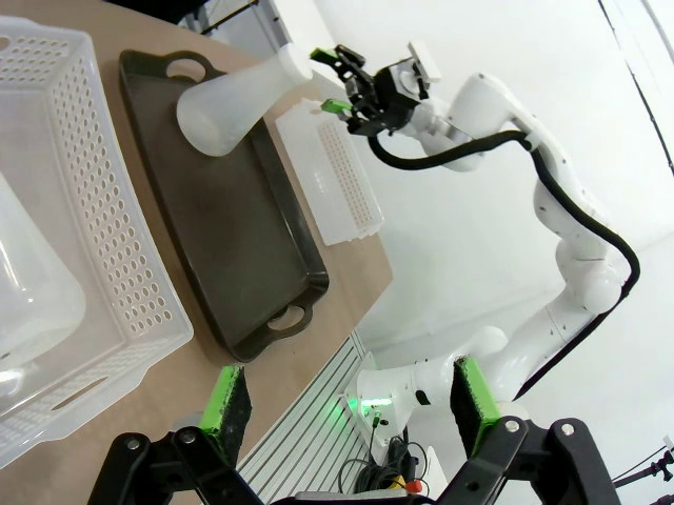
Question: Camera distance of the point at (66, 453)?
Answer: Approximately 20.7 cm.

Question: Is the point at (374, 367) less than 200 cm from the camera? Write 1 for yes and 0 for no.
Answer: 1

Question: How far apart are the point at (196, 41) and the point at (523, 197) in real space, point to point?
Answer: Straight line: 146.5 cm.

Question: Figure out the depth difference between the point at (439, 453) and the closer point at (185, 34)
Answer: The gap is 114.1 cm.

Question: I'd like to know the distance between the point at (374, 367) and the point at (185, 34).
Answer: Roughly 98.2 cm.

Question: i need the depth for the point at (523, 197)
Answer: It's roughly 153.8 cm from the lens.

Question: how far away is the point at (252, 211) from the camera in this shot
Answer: Close to 53.9 cm.

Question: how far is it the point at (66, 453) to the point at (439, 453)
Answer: Looks like 180.6 cm.

